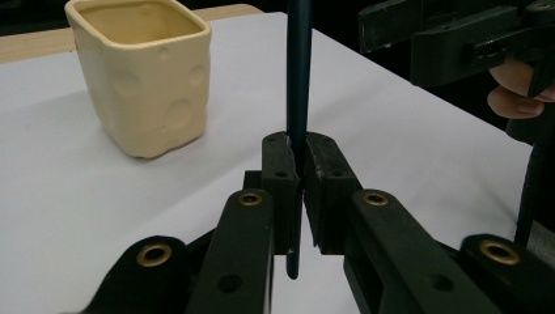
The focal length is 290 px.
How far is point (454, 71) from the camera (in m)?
0.124
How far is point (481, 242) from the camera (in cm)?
6.1
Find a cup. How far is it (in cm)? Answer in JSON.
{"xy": [156, 101], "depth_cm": 21.2}
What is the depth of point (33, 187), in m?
0.216
